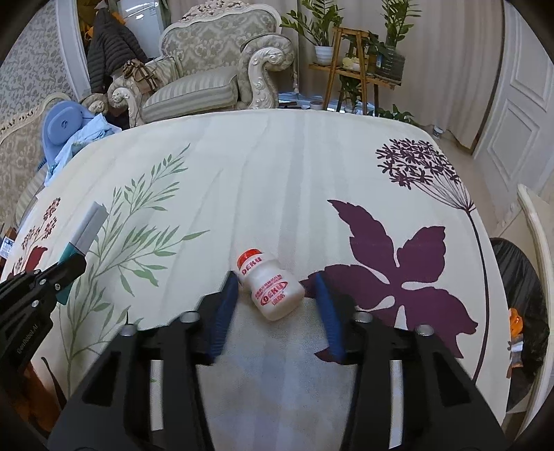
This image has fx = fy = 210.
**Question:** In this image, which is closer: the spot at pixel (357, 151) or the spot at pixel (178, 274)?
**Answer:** The spot at pixel (178, 274)

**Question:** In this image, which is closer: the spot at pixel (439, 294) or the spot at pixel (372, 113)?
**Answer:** The spot at pixel (439, 294)

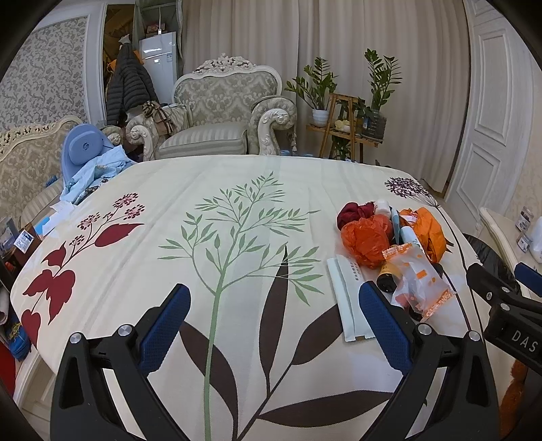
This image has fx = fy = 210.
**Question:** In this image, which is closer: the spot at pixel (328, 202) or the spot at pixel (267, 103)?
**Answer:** The spot at pixel (328, 202)

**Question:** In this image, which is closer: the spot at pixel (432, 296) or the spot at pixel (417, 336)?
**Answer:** The spot at pixel (417, 336)

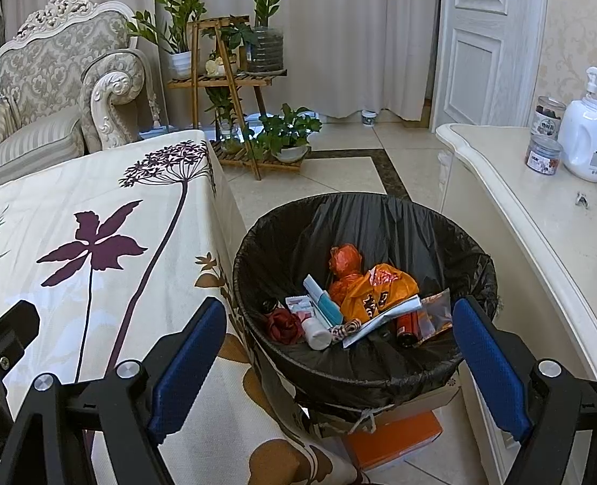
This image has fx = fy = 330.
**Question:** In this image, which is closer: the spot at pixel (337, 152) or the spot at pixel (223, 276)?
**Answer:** The spot at pixel (223, 276)

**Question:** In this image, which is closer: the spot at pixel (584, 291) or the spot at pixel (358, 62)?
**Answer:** The spot at pixel (584, 291)

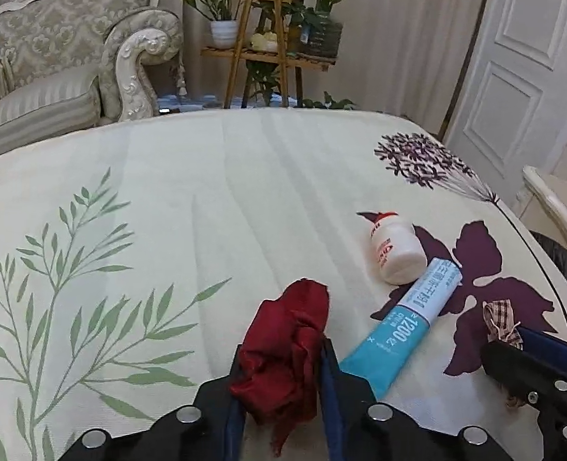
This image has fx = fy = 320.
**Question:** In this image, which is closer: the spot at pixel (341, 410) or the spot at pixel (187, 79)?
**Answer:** The spot at pixel (341, 410)

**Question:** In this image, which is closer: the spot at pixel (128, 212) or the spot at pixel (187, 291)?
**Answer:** The spot at pixel (187, 291)

